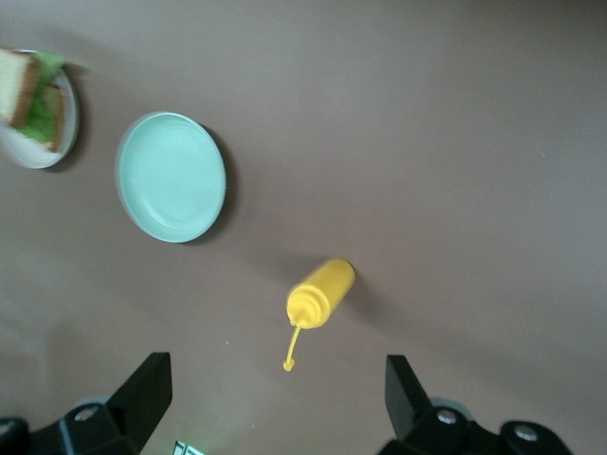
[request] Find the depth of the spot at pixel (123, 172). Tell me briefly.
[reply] The depth is 59.8 centimeters.
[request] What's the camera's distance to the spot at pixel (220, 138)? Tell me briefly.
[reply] 55.2 centimeters.
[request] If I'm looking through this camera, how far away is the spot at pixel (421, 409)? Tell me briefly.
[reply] Looks like 11.2 centimeters.
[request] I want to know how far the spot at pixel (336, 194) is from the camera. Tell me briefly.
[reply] Its depth is about 50.5 centimeters.
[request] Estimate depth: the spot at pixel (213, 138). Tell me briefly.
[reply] I'd say 55.6 centimeters.
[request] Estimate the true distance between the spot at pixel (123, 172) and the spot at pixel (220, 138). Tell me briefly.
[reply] Roughly 18.1 centimeters in a straight line.
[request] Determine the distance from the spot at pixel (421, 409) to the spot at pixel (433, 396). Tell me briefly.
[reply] approx 45.3 centimeters
